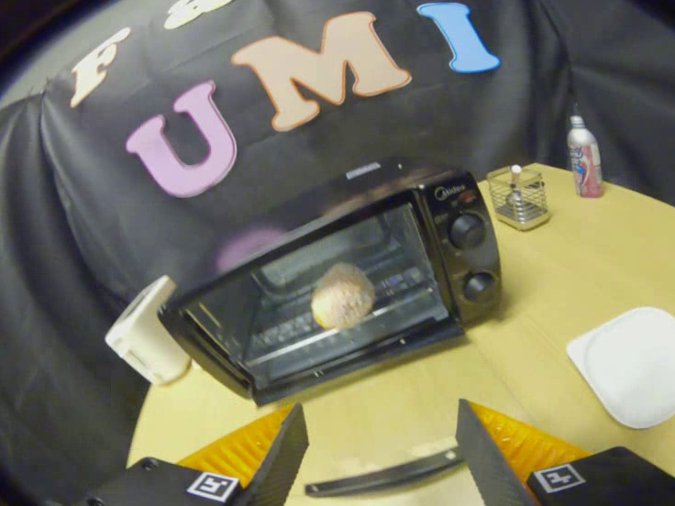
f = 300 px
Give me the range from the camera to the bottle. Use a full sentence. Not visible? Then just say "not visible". In camera coordinates, the bottle has a depth of 41.0cm.
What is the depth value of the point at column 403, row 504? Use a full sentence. The scene depth at the point at column 403, row 504 is 15.8cm.
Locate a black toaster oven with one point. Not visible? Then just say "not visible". column 453, row 227
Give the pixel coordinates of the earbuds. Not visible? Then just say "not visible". not visible
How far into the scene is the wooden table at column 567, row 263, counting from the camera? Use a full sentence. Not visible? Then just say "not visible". Along the camera's viewing axis, the wooden table at column 567, row 263 is 33.2cm out.
